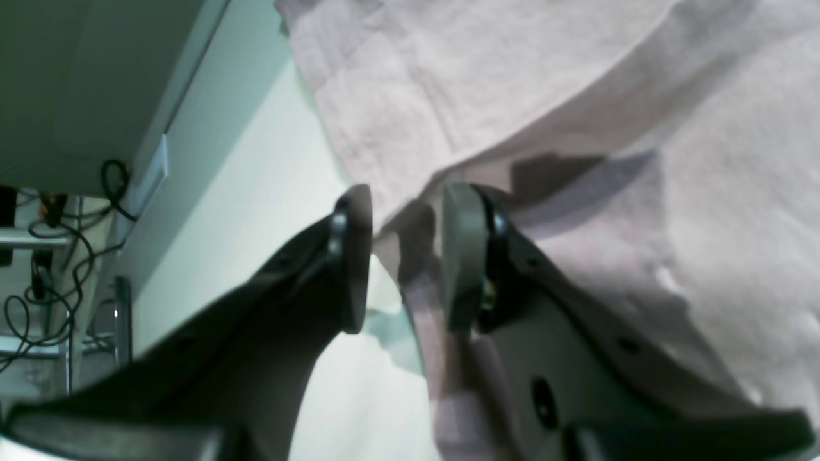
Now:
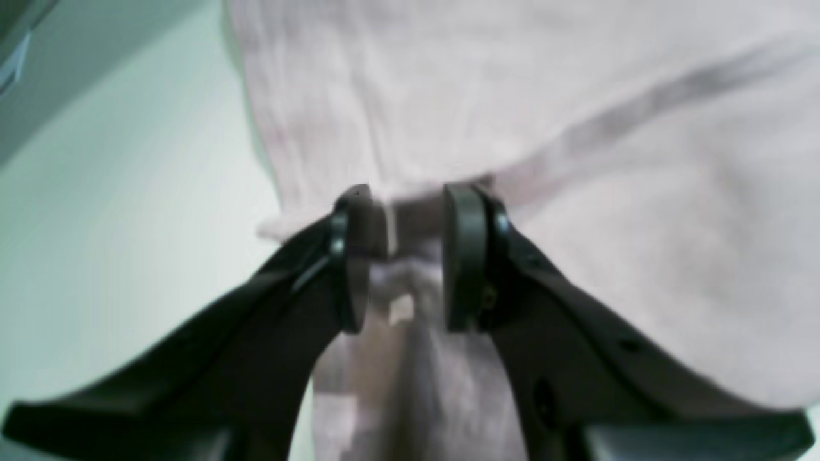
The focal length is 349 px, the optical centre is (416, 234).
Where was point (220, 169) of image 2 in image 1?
[314, 199]
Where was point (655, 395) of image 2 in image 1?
on the gripper
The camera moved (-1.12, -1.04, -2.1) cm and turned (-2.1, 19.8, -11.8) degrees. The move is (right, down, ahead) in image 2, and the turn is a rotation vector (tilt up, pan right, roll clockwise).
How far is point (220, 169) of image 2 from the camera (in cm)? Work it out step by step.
In image 1: (314, 199)
Lens distortion: small
Without the rotation = (314, 199) rotated by (2.1, -19.8, 11.8) degrees = (175, 140)
Parallax in x = 175 - 220 = -45 px
Pixels from centre = 175 - 416 = -241 px
Depth = (focal length * move right - pixels from centre * move ahead) / parallax = (349 * (-1.12) - (-241) * (-2.1)) / (-45) = (-390.88 - 506.1) / (-45) = -896.98 / (-45) = 19.9 cm
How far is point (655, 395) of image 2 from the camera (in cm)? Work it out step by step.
In image 1: it moves with the camera, so can't triangulate
Depth by eye ≈ 4.9 cm
